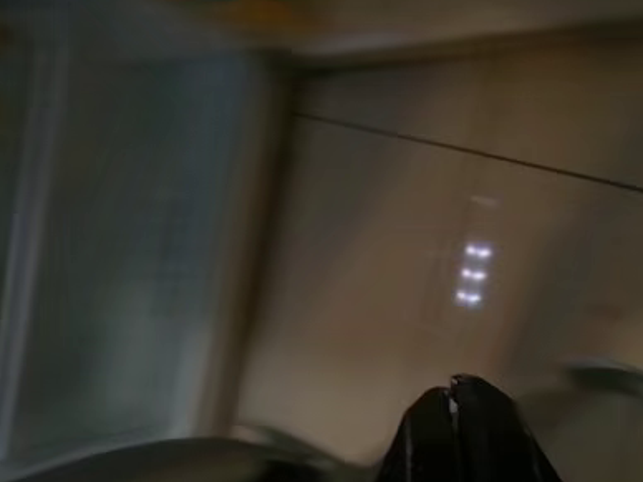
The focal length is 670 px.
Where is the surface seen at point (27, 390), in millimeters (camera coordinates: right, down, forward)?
(-287, 148, 687)

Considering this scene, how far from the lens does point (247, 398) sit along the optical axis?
2.953 feet

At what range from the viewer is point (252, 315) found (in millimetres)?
900

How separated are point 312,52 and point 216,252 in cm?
26.2

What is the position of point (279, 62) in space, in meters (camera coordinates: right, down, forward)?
(-0.050, -0.219, 0.852)

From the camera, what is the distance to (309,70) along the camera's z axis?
2.845ft

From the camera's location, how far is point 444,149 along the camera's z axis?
76.6 centimetres

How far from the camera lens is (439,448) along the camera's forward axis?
84 mm

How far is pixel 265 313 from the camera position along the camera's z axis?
0.888m

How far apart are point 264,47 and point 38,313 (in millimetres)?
367

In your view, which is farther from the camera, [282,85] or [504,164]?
[282,85]

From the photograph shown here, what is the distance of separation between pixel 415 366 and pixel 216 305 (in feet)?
0.852

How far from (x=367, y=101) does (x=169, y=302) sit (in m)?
0.339

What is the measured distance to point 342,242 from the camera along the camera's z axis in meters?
0.831

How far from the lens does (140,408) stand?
32.38 inches

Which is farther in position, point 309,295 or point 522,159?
point 309,295

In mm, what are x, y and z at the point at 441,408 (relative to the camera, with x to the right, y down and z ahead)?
(18, 25, 99)

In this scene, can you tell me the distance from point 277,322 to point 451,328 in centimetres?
24.6

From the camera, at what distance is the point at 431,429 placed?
8.9 centimetres

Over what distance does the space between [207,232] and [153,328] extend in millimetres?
131
